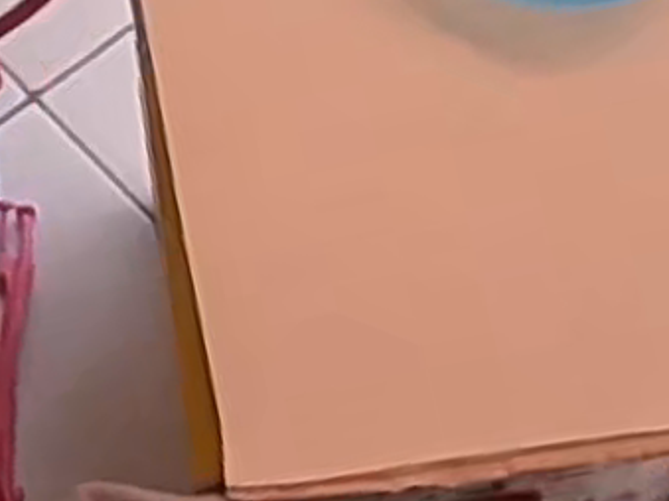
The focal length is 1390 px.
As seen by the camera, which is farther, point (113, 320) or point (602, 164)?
point (113, 320)

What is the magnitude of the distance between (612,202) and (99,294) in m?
0.391

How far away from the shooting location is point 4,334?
0.799m

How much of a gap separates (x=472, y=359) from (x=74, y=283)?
353mm

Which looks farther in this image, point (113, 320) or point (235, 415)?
point (113, 320)

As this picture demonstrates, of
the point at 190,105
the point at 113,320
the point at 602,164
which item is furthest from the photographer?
the point at 113,320

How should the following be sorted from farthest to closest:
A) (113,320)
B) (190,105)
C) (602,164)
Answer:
(113,320) → (190,105) → (602,164)

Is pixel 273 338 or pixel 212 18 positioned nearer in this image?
pixel 273 338

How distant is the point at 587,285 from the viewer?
21.09 inches

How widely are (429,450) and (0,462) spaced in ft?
1.048

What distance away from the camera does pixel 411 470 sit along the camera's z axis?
20.99 inches

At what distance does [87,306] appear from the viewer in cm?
82.7

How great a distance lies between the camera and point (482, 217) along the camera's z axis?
541mm

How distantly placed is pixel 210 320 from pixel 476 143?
0.413 feet

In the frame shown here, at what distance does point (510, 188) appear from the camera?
0.539 meters

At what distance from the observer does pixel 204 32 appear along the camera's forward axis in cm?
60.0

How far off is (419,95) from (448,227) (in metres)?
0.054

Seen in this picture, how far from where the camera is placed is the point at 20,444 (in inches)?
30.52

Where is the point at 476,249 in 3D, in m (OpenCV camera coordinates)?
(0.054, 0.000, 0.542)

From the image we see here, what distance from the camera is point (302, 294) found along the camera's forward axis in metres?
0.547

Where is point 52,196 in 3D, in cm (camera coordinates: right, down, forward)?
(-17.4, -3.4, 84.8)

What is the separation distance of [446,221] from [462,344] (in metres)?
0.048

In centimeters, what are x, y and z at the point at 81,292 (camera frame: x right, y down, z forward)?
(-15.2, 2.6, 82.8)
